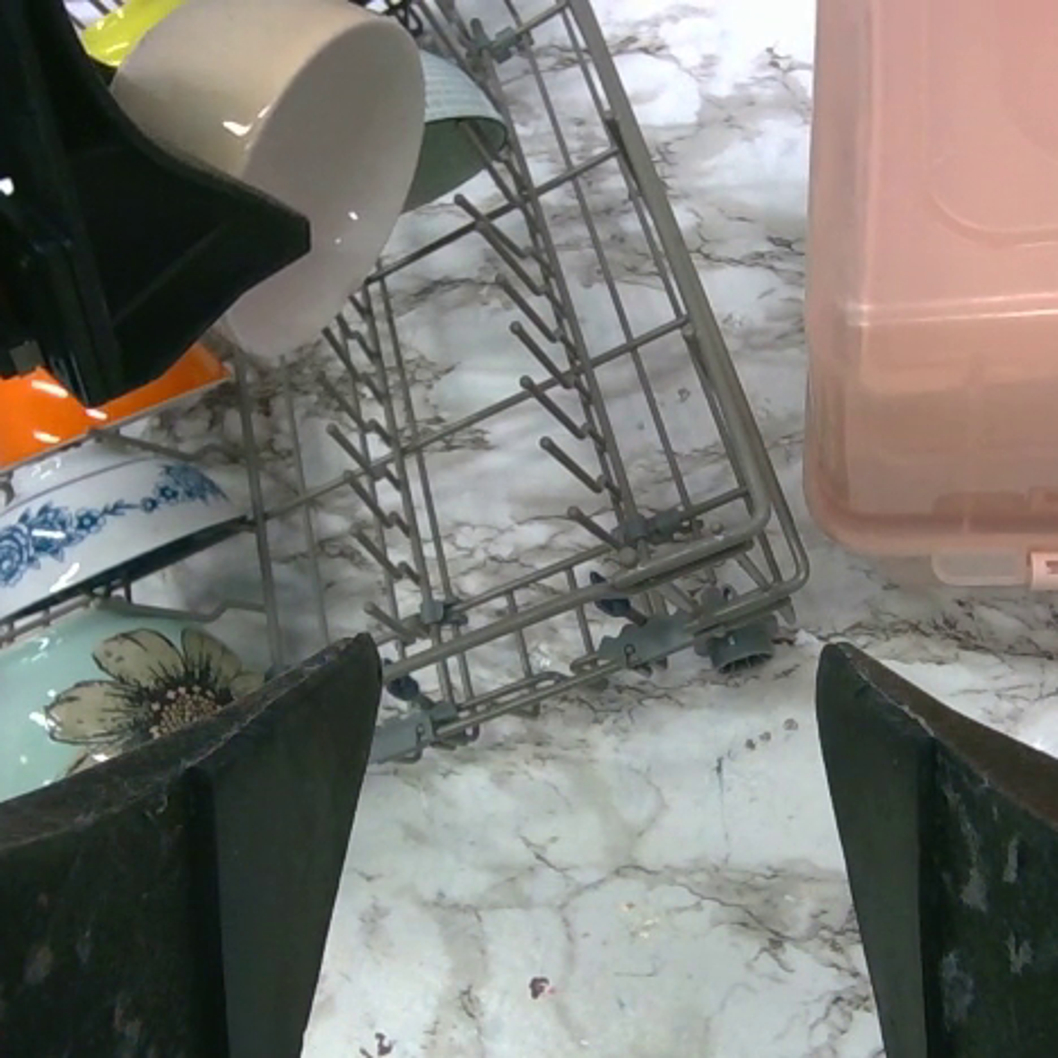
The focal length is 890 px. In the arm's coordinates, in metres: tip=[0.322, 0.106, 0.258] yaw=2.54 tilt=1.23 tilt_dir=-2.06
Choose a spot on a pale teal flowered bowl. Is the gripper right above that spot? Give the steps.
Pale teal flowered bowl: pixel (118, 677)
Going straight down, the gripper lands at: (799, 784)
Error right in the image ≈ -0.242 m
Error up in the image ≈ 0.039 m
Image right, in the arm's axes = (cos(yaw), sin(yaw)) = (cos(2.54), sin(2.54)) = (-0.824, 0.566)
Image up, in the arm's axes = (-sin(yaw), cos(yaw)) = (-0.566, -0.824)
Move = error right × image right + error up × image up = -0.242 × (-0.824, 0.566) + 0.039 × (-0.566, -0.824) = (0.177, -0.169) m
New position = tip + move = (0.322, 0.106) + (0.177, -0.169) = (0.499, -0.063) m
Length of the move = √(0.177² + (-0.169)²) = 0.245 m
Lined up (within 0.02 m)? 0.245 ≥ 0.02, so no
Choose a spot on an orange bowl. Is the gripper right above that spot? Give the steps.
Orange bowl: pixel (35, 417)
Going straight down, the gripper lands at: (799, 784)
Error right in the image ≈ -0.312 m
Error up in the image ≈ 0.162 m
Image right, in the arm's axes = (cos(yaw), sin(yaw)) = (cos(2.54), sin(2.54)) = (-0.824, 0.566)
Image up, in the arm's axes = (-sin(yaw), cos(yaw)) = (-0.566, -0.824)
Move = error right × image right + error up × image up = -0.312 × (-0.824, 0.566) + 0.162 × (-0.566, -0.824) = (0.165, -0.310) m
New position = tip + move = (0.322, 0.106) + (0.165, -0.310) = (0.487, -0.204) m
Length of the move = √(0.165² + (-0.310)²) = 0.351 m
Lined up (within 0.02 m)? 0.351 ≥ 0.02, so no
